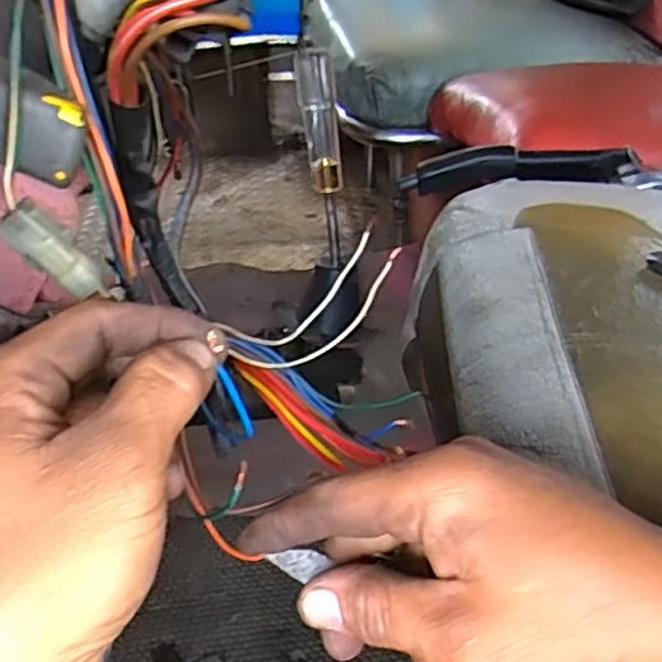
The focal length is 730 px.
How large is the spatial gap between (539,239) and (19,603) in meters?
0.423

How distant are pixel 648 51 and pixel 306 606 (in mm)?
955

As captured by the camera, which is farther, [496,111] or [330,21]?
[330,21]

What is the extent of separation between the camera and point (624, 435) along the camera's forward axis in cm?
35.6

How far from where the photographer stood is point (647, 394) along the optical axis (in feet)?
1.238

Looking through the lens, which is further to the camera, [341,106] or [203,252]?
[203,252]

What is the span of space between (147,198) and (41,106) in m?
0.113

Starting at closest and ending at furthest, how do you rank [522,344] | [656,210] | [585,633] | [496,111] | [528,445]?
[585,633]
[528,445]
[522,344]
[656,210]
[496,111]

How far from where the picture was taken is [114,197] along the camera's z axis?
26.8cm

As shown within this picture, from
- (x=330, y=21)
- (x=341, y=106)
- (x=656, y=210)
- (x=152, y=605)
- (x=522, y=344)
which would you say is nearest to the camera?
(x=522, y=344)

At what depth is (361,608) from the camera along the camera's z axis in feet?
0.769

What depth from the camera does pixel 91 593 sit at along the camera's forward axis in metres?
0.183

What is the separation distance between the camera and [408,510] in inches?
8.80

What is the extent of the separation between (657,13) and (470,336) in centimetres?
81.2

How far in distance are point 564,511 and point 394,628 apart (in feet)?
0.211

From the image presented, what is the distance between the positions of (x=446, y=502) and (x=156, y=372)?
94 millimetres

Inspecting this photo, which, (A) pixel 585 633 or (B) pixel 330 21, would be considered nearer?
(A) pixel 585 633

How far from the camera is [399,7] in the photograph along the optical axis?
1.400 metres

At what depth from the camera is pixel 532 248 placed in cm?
50.0

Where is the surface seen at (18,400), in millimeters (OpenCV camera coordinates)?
(-89, 20, 209)

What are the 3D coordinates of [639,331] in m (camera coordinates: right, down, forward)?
(0.179, 0.000, 0.417)

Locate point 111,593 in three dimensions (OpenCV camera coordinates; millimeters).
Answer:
(-56, 67, 186)

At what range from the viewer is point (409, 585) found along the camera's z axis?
230 mm
